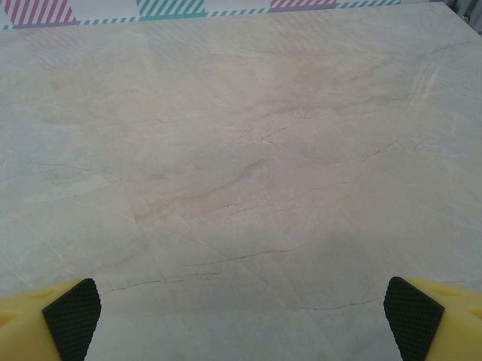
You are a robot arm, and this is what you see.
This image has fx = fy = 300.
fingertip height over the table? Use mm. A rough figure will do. The tips are 64mm up.
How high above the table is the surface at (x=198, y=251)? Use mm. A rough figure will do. It's 0mm up.
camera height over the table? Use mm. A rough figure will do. The camera is at 159mm.
